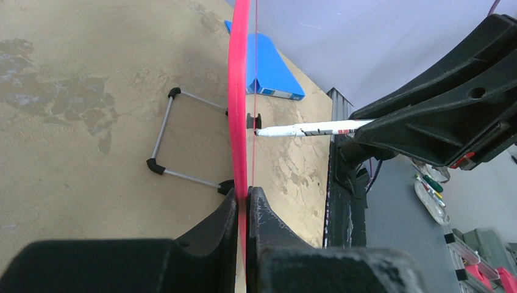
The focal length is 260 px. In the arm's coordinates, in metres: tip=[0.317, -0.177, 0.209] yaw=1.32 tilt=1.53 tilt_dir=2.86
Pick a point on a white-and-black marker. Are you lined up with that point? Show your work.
White-and-black marker: at (335, 127)
Spot straight below the gripper: (146, 270)
Offset right in the picture: about 0.061 m
Offset up in the picture: about 0.066 m
Picture right, in the arm's axes = (cos(yaw), sin(yaw)) = (cos(1.32), sin(1.32)) = (0.248, 0.969)
Picture up, in the arm's axes = (-sin(yaw), cos(yaw)) = (-0.969, 0.248)
Move = offset right * picture right + offset up * picture up = 0.061 * (0.248, 0.969) + 0.066 * (-0.969, 0.248) = (-0.049, 0.075) m
New position = tip + move = (0.317, -0.177) + (-0.049, 0.075) = (0.268, -0.102) m
Length of the move = sqrt((-0.049)^2 + 0.075^2) = 0.090 m
Lined up (within 0.02 m)? 0.090 >= 0.02, so no
